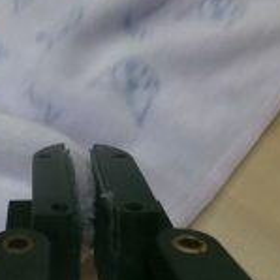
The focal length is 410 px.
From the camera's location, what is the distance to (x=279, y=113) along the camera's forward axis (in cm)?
16.6

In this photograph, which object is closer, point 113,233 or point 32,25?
point 113,233

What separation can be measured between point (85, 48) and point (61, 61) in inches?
0.51

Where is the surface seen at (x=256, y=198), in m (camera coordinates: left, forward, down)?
(-0.038, 0.151, 0.020)

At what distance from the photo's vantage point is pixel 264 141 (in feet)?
0.511

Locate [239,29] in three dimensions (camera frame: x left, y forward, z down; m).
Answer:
(-0.039, 0.184, -0.046)

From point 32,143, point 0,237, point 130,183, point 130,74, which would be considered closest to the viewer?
point 0,237

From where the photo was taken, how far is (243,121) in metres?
0.160

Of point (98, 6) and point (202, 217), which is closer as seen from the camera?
point (202, 217)

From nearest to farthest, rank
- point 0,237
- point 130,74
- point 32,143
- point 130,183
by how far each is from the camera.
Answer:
point 0,237 → point 130,183 → point 32,143 → point 130,74

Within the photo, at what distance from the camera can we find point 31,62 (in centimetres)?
17.5

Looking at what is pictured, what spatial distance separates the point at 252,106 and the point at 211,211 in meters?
0.050

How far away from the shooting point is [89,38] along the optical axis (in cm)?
17.9

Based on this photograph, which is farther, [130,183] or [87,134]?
[87,134]

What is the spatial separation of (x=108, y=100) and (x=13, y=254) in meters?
0.106

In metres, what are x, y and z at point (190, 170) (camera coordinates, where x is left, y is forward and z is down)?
(-0.016, 0.146, 0.010)

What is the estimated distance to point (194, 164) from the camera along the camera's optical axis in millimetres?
147

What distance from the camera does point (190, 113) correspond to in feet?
0.533

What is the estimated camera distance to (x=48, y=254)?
0.064 m

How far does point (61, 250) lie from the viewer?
0.075 meters

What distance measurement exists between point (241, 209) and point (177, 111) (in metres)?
0.043

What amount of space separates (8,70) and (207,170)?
9.4 cm
